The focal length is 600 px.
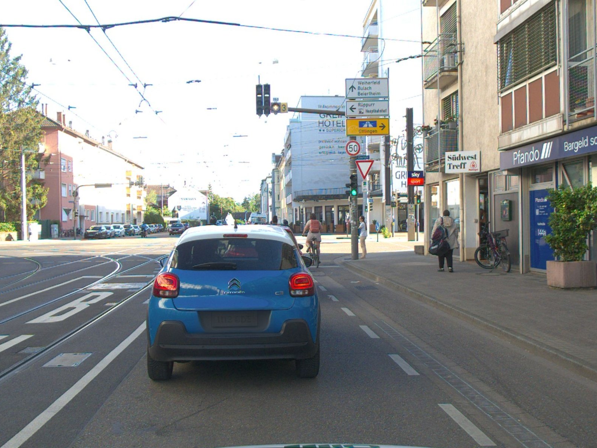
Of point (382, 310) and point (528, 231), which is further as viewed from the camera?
point (528, 231)

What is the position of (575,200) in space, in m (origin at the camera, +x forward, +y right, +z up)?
(11.50, 5.30, 0.42)

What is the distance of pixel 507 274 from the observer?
569 inches

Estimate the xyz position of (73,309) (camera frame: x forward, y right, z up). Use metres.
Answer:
(10.55, -3.93, -1.43)

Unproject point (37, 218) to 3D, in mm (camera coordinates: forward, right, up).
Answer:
(68624, -29694, 570)

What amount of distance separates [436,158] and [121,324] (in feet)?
44.8

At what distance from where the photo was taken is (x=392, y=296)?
493 inches

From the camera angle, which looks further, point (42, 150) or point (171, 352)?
point (42, 150)

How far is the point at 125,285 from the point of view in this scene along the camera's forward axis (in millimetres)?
14934

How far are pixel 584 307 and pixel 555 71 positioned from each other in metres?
5.19

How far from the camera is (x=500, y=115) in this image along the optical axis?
14.7 metres

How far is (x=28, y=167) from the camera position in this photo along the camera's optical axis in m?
68.4

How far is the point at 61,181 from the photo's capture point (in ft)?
227

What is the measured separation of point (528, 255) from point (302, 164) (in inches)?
2363

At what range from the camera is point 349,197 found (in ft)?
216

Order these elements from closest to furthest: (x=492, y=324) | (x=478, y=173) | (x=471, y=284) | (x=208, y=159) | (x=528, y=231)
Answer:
(x=492, y=324)
(x=471, y=284)
(x=528, y=231)
(x=478, y=173)
(x=208, y=159)

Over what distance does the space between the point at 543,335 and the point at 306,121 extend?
6780cm

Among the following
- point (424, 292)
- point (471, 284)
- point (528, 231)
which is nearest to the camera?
point (424, 292)

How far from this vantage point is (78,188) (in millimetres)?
75516

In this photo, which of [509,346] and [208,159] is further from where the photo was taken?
[208,159]

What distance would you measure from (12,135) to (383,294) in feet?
169

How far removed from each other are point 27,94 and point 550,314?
198 feet

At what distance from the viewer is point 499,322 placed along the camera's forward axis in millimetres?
8404
